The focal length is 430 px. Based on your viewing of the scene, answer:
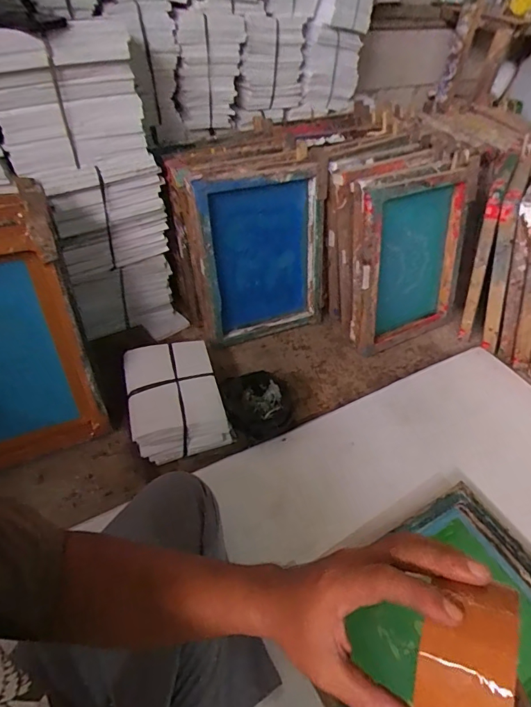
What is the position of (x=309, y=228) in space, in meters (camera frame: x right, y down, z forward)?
(0.118, -0.334, 1.144)

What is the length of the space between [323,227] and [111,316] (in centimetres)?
61.1

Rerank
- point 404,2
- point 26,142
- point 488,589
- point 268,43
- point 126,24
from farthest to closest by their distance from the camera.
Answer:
point 404,2 > point 268,43 > point 126,24 > point 26,142 > point 488,589

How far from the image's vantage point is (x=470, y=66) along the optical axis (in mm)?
1537

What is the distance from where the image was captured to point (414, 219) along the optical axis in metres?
1.114

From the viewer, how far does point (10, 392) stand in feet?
2.875

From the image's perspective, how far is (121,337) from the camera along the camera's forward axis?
1.170 m

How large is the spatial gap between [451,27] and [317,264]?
1.079 meters

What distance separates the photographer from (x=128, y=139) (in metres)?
0.899

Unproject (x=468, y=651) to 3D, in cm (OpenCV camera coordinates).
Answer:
(11.6, 17.1, 24.5)

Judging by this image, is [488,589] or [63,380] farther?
[63,380]

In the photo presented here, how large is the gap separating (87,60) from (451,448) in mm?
1064

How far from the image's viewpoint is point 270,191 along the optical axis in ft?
3.430

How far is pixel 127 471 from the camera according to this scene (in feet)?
2.924

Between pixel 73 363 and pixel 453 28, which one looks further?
pixel 453 28

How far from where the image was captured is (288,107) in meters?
1.249

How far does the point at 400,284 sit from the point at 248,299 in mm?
431

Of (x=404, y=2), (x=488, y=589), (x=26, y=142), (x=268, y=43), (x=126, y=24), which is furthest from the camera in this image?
(x=404, y=2)

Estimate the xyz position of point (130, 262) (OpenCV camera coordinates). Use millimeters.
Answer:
(-335, -227, 1065)

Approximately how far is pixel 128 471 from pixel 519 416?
2.948 feet

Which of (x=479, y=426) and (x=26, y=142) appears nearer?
(x=26, y=142)

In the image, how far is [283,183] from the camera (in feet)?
3.428

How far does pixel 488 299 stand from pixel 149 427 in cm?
92.4
